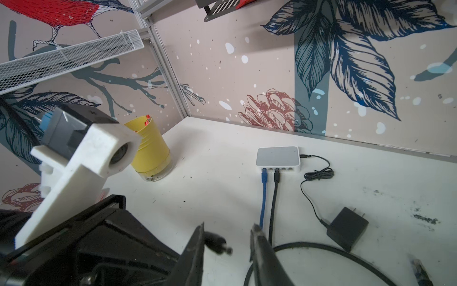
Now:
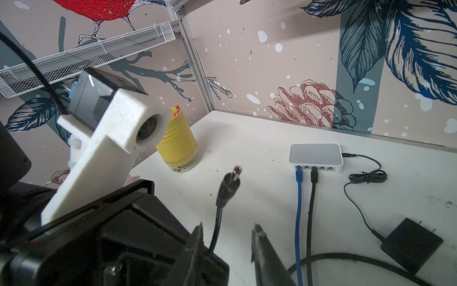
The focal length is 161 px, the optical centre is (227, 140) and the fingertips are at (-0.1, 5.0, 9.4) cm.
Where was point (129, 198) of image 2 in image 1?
[101, 215]
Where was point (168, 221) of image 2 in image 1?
[139, 232]
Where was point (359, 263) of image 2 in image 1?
[310, 249]
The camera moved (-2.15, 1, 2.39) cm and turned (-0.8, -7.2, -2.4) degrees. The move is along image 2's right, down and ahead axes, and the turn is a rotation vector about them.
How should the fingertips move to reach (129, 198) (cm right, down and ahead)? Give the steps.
In image 1: (101, 215)
Lens distortion: small
Without the rotation = (101, 215) rotated by (0.8, 7.2, 2.4) degrees = (129, 202)
Parallax in y = 202 − 198 = 4 px, too small to triangulate
Estimated depth ≈ 12.7 cm
Right of the camera ≈ -7.8 cm
Down from the camera ≈ 4.3 cm
Offset = (right, down, depth) − fingertips = (-7.8, 4.3, 12.7) − (-0.1, 5.0, 9.4) = (-7.7, -0.7, 3.3) cm
Is that point where the fingertips would close? no
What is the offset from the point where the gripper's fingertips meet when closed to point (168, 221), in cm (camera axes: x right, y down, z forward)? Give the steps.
In image 1: (139, 232)
Lens distortion: small
Without the rotation = (139, 232) rotated by (0.8, 7.2, 2.4) degrees = (161, 221)
Parallax in x = 161 − 168 = -7 px, too small to triangulate
Estimated depth ≈ 11.6 cm
Right of the camera ≈ -4.3 cm
Down from the camera ≈ 5.5 cm
Offset = (right, down, depth) − fingertips = (-4.3, 5.5, 11.6) − (-0.1, 5.0, 9.4) = (-4.2, 0.5, 2.2) cm
Is that point where the fingertips would close? no
